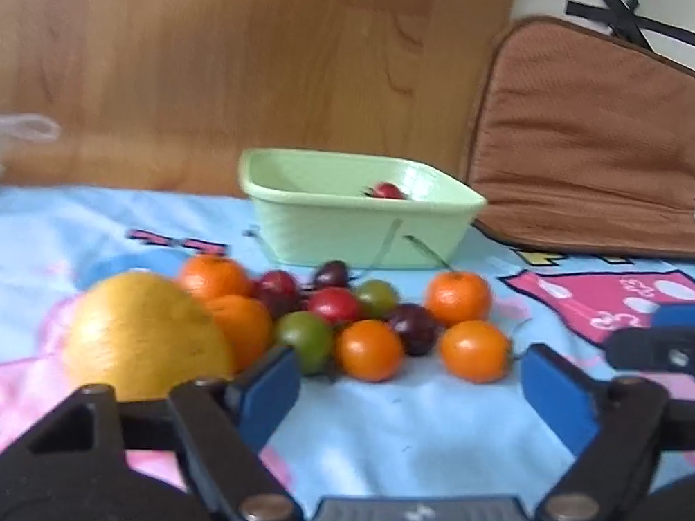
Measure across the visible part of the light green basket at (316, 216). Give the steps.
Actual size ≈ 15.3 cm
Edge pixels: (253, 203), (472, 220)
Size in the image = √((472 − 253)² + (220 − 203)²) = 220 px
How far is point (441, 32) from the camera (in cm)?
51.3
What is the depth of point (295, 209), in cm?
32.0
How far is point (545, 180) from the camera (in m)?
0.59
